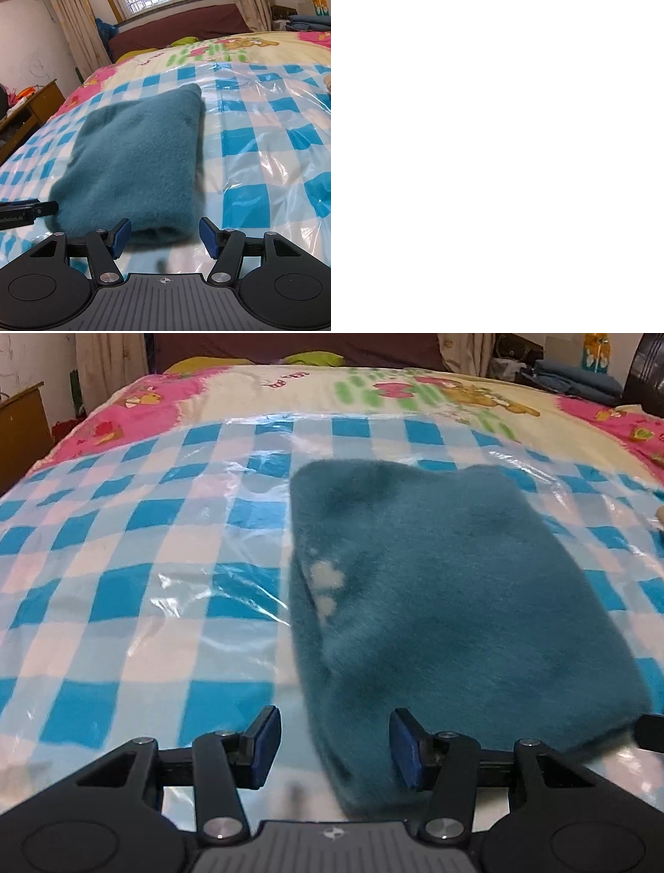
Tell me how far into the scene the folded teal fleece garment at (457, 599) sits, measured from the camera.
Answer: It's about 206 millimeters away.
In the actual world, the point at (130, 600) is how far from the bed at (76, 590)?
Answer: It's about 68 millimeters.
Report the depth value at the bed at (76, 590).
Answer: That's 281 millimeters.
Estimate the camera's range to the point at (315, 347).
Answer: 1651 millimeters, roughly.
Is the distance from the camera to the point at (130, 600) smaller than the distance from the camera to the point at (312, 414)?
Answer: yes
In this picture, how far from the camera is the point at (633, 511)?
Answer: Roughly 406 millimeters from the viewpoint.
need distance the point at (201, 599) to the folded teal fleece garment at (457, 599)
Answer: Just about 181 millimeters.
